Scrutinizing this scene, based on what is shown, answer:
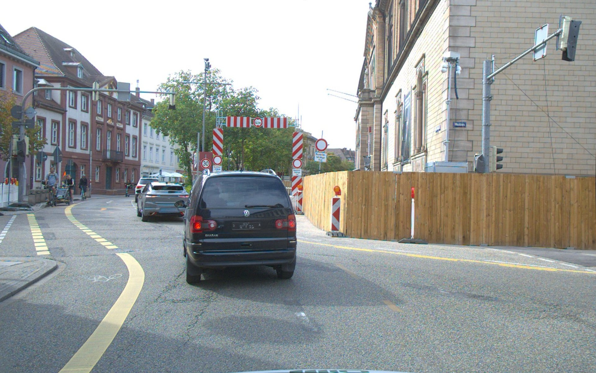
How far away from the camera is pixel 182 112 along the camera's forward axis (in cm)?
4442

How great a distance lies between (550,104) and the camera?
775 inches

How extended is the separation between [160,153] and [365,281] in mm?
72329

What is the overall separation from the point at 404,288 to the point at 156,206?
1254cm

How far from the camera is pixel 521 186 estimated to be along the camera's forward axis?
47.8ft

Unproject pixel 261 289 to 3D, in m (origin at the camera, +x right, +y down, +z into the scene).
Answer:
(-0.62, 1.50, 7.48)

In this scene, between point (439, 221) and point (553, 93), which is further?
point (553, 93)

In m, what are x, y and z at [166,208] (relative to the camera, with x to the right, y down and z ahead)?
(-4.96, 0.86, 18.29)

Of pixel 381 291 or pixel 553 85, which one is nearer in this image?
pixel 381 291

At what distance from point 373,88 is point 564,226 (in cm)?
4240

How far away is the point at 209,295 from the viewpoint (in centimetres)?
717

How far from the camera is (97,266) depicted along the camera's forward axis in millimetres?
9749

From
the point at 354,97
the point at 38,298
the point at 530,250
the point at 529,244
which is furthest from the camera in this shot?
the point at 354,97

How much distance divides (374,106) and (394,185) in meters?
35.6

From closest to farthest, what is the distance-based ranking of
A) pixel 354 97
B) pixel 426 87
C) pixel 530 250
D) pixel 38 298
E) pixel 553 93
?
pixel 38 298 → pixel 530 250 → pixel 553 93 → pixel 426 87 → pixel 354 97

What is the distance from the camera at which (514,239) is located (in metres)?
14.5

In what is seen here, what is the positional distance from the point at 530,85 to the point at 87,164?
155 ft

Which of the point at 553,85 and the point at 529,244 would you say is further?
the point at 553,85

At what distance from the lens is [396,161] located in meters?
35.4

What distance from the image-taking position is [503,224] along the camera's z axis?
1453 cm

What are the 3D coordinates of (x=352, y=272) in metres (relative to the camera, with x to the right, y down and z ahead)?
(0.89, 1.53, 9.07)

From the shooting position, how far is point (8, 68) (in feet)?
133

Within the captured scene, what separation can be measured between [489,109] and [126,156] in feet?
180
